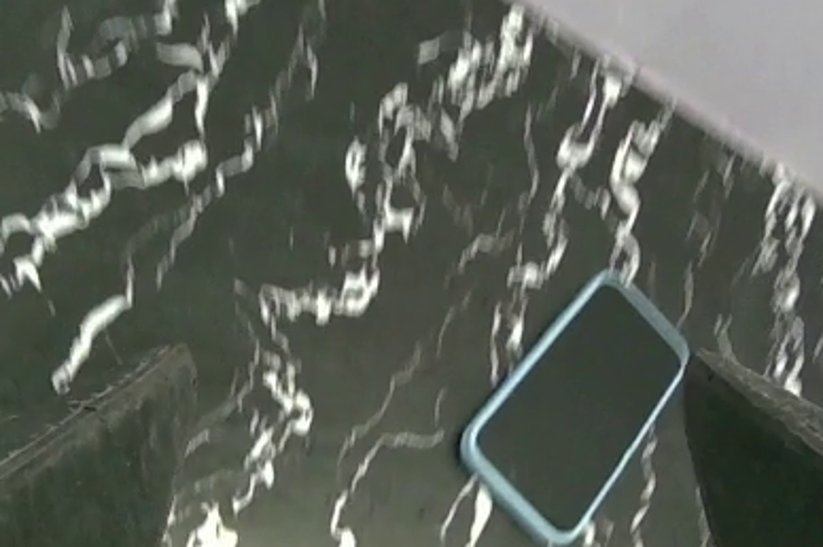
* **estimated width of the light blue phone case (mm):** 81
* **camera depth of the light blue phone case (mm):** 411
